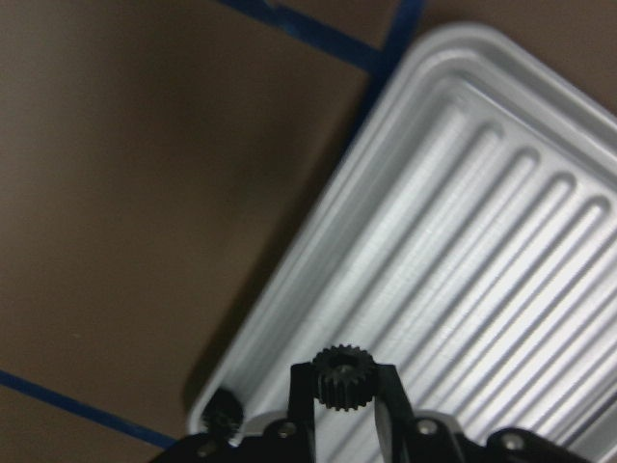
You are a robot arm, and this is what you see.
Who's closer to the camera, the gear @ (345, 368) or the ribbed silver tray? Reply in plain English. The gear is nearer.
Give me the width of the gear @ (345, 368), please. No need to be exact. Reply in plain English. 2 cm or so.
